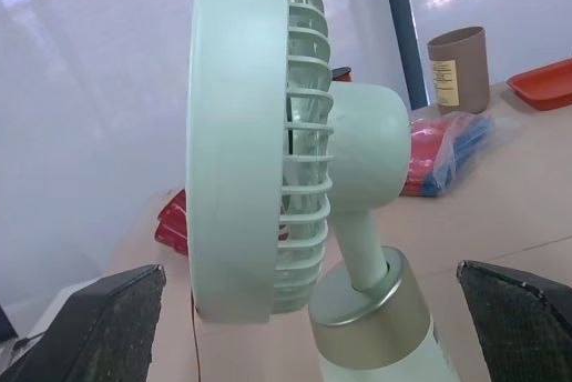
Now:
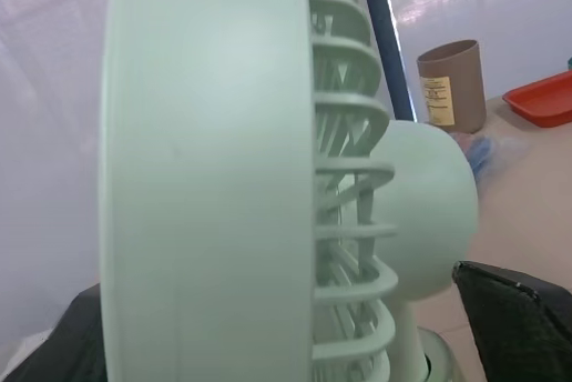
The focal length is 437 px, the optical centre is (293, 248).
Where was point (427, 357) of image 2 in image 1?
[387, 262]
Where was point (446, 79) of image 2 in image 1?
[452, 62]
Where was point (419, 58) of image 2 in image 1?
[429, 43]
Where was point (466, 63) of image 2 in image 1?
[471, 48]
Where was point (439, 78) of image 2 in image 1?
[446, 61]
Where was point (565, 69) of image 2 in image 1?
[571, 56]
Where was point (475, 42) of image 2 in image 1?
[481, 29]
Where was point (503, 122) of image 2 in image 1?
[506, 105]
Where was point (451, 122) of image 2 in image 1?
[456, 103]
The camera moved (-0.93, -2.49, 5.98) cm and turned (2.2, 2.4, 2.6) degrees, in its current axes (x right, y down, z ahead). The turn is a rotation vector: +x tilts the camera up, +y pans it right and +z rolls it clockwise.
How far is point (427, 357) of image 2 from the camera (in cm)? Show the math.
In image 1: (387, 262)
Lens distortion: small
Corrected for the turn = (387, 262) rotated by (-2.2, -2.4, -2.6) degrees = (369, 275)
Shift in y = 275 - 357 = -82 px
Pixels from centre = 275 - 248 = 27 px
Depth = (focal length * move down - pixels from centre * move ahead) / shift = (437 * (-2.49) - 27 * 5.98) / (-82) = (-1088.13 - 161.46) / (-82) = -1249.59 / (-82) = 15.2 cm
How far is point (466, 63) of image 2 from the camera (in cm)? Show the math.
In image 1: (471, 48)
Lens distortion: small
Corrected for the turn = (471, 48) rotated by (-2.2, -2.4, -2.6) degrees = (439, 64)
Shift in x = 439 - 466 = -27 px
Pixels from centre = 439 - 293 = 146 px
Depth = (focal length * move right - pixels from centre * move ahead) / shift = (437 * (-0.93) - 146 * 5.98) / (-27) = (-406.41 - 873.08) / (-27) = -1279.49 / (-27) = 47.4 cm
